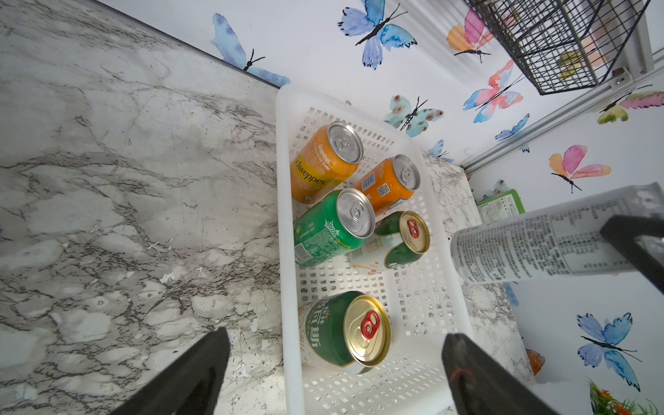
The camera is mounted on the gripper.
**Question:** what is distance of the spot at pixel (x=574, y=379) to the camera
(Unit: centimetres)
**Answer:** ~54.1 cm

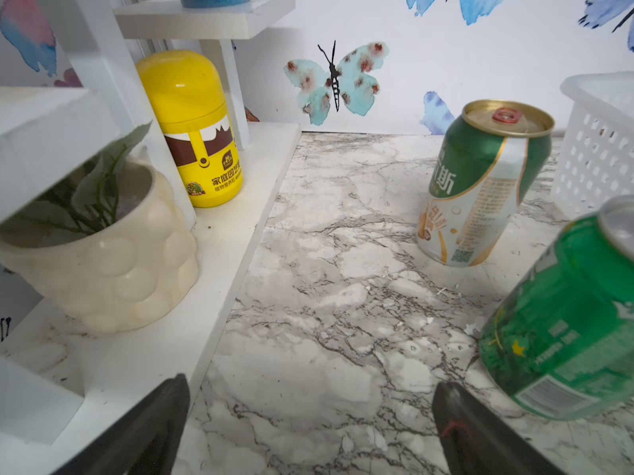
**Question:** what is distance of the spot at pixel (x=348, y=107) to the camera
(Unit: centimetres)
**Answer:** ~43.3 cm

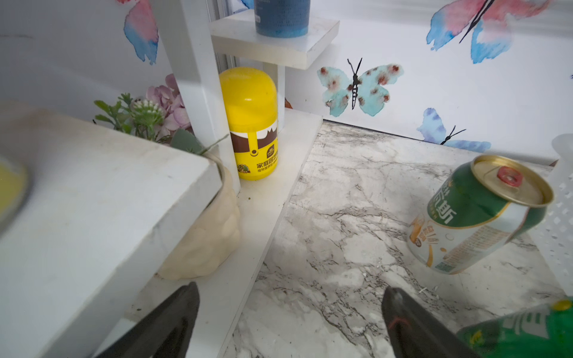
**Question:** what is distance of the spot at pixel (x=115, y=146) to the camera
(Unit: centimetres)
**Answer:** ~9.7 cm

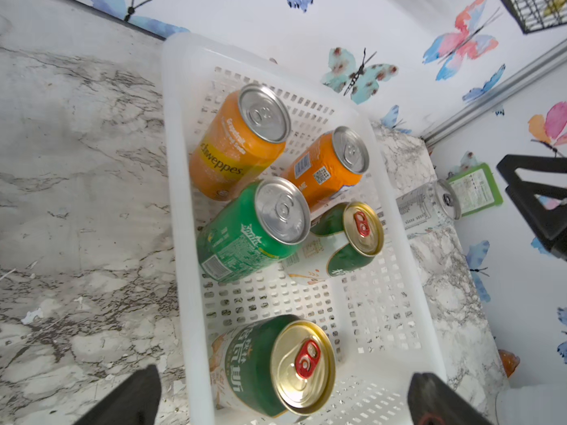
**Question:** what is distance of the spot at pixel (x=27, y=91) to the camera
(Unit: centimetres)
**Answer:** ~25.2 cm

